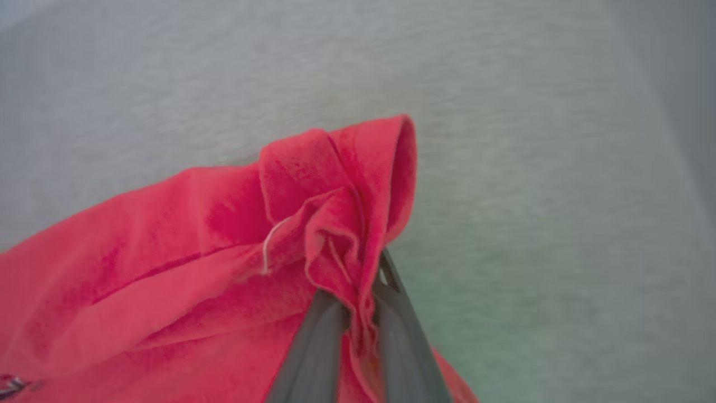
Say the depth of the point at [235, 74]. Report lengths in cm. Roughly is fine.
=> 18 cm
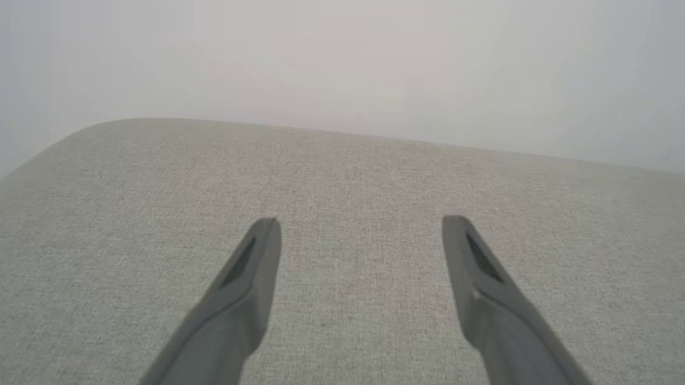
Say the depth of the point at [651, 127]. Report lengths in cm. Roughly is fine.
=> 68 cm
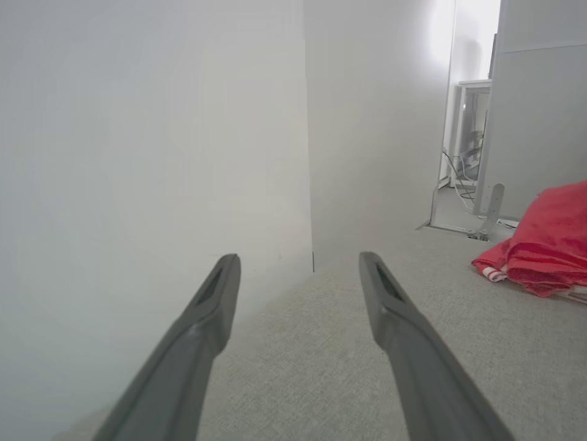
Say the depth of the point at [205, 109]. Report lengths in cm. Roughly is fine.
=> 42 cm
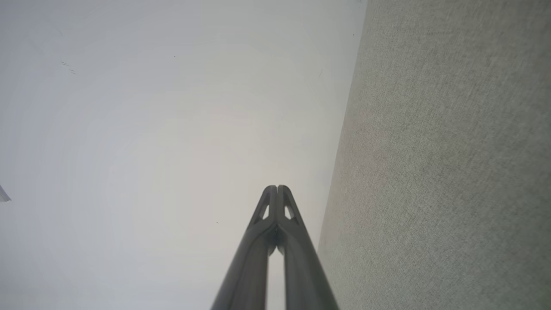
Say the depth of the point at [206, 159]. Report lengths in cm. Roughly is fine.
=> 63 cm
